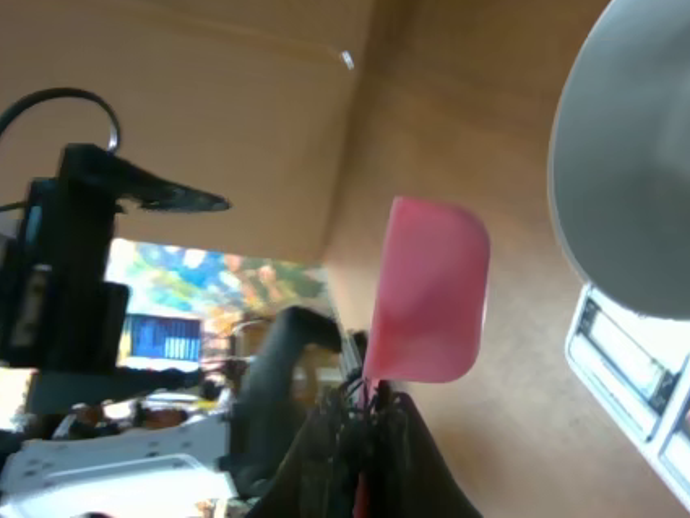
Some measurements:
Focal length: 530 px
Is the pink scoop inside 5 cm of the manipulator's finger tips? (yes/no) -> Yes.
